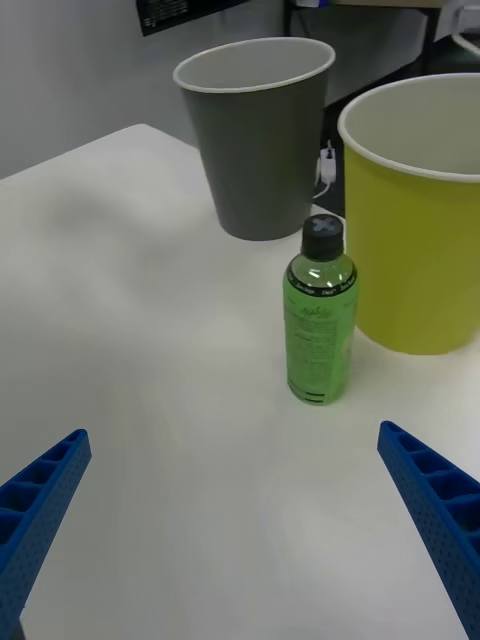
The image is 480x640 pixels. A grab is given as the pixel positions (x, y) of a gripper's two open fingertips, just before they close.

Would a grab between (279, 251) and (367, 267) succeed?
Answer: Yes

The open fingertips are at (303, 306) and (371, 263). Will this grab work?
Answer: No

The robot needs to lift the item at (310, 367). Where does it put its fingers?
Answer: [[282, 256], [362, 267]]

